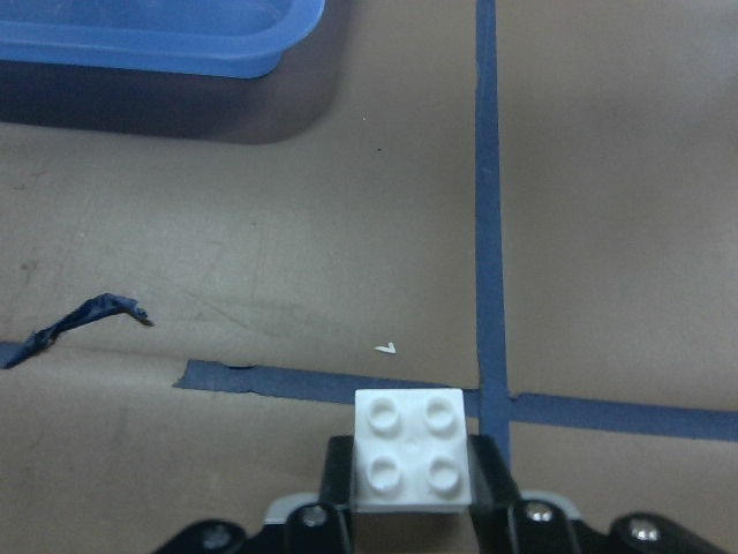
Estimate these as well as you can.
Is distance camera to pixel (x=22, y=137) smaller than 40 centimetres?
yep
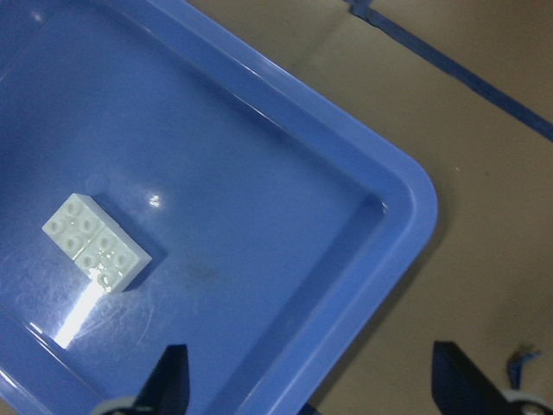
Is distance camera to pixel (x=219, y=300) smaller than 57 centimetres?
yep
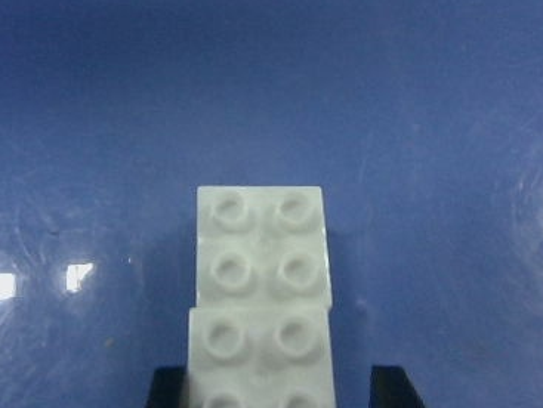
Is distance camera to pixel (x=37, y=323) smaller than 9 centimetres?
nope
